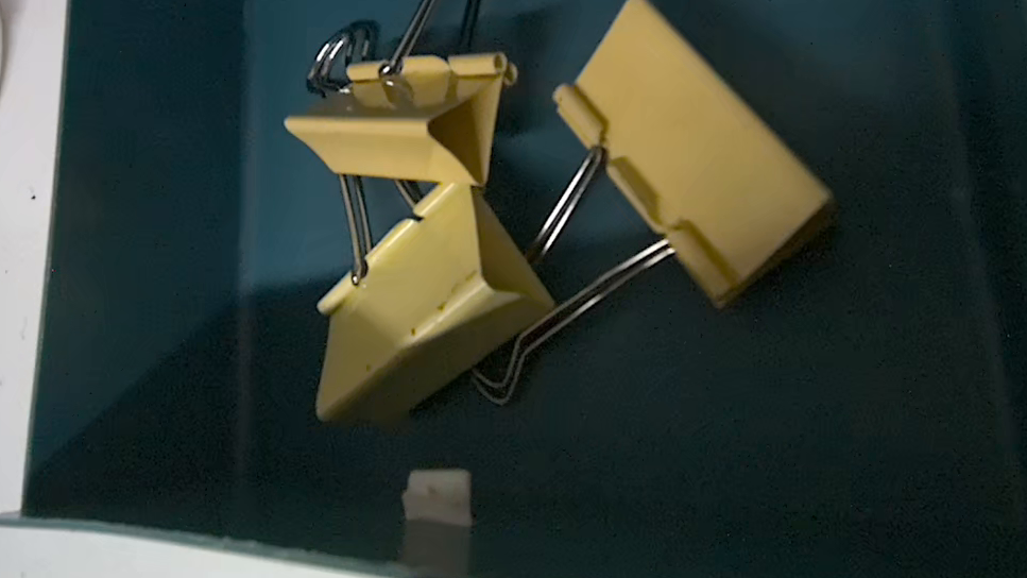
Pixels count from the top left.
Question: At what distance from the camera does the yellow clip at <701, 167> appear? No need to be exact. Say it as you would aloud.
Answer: one hundred twenty-seven millimetres

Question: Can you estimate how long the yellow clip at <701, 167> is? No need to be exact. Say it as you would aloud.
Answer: forty-nine millimetres

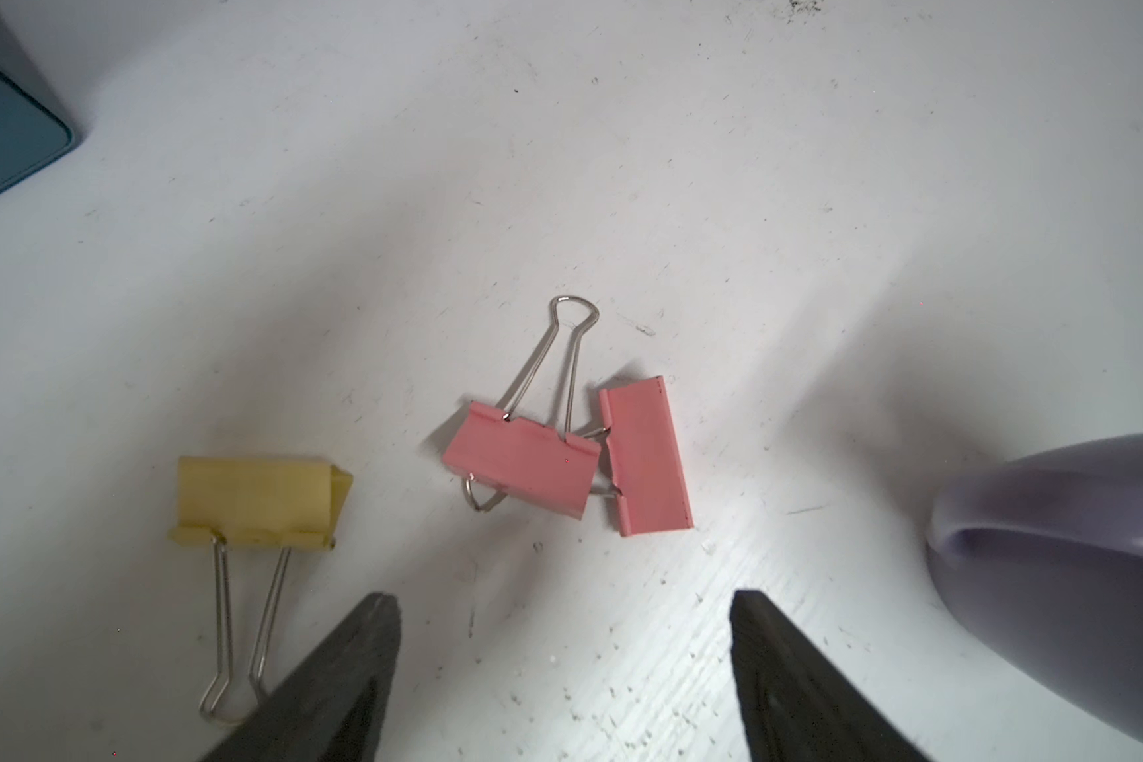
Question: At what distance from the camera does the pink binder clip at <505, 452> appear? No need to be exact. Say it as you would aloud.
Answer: one hundred fifty-eight millimetres

